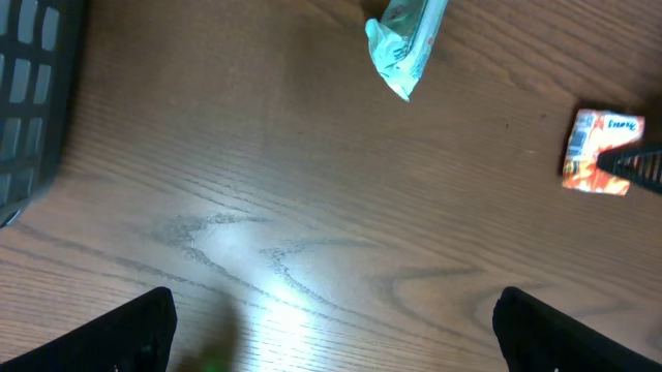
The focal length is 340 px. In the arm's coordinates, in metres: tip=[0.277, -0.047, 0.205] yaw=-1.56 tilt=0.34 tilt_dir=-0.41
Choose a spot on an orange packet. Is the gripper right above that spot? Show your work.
Orange packet: pixel (605, 129)
Going straight down, the gripper lands at: (298, 189)
Offset right in the image ≈ 0.288 m
Offset up in the image ≈ 0.059 m
Image right, in the arm's axes = (cos(yaw), sin(yaw)) = (cos(-1.56), sin(-1.56)) = (0.011, -1.000)
Image up, in the arm's axes = (-sin(yaw), cos(yaw)) = (1.000, 0.011)
Move = offset right × image right + offset up × image up = 0.288 × (0.011, -1.000) + 0.059 × (1.000, 0.011) = (0.062, -0.287) m
Target = tip + move = (0.277, -0.047) + (0.062, -0.287) = (0.339, -0.334) m
Distance to move = √(0.062² + (-0.287)²) = 0.294 m
Lined up (within 0.02 m)? 0.294 ≥ 0.02, so no
